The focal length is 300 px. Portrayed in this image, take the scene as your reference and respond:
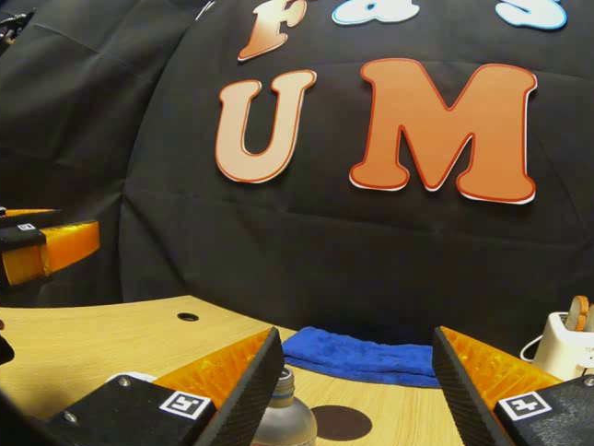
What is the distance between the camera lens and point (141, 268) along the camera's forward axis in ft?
2.479

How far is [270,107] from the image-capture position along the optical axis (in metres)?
0.628

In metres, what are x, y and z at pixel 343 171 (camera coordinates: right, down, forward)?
(0.085, -0.108, 0.535)

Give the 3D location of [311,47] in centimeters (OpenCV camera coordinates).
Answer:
(1.3, -47.9, 59.6)

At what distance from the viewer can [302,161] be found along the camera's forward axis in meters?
0.574

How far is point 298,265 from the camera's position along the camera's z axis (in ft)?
1.928

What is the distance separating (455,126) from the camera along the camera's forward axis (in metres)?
0.429

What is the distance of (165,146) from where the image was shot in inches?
31.06

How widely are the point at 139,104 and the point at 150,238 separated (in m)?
0.496

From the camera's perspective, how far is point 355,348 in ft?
1.537

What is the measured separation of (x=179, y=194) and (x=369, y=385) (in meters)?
0.660

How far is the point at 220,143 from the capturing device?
688 millimetres

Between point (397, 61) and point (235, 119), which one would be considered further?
point (235, 119)

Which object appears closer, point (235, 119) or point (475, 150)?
point (475, 150)

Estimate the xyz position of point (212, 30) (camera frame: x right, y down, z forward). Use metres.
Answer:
(-0.356, -0.768, 0.825)

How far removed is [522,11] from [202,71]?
92.0cm

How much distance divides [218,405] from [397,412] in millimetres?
369

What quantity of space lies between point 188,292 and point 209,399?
2.335 feet

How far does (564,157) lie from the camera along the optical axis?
329mm

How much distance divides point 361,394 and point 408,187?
40.2 centimetres
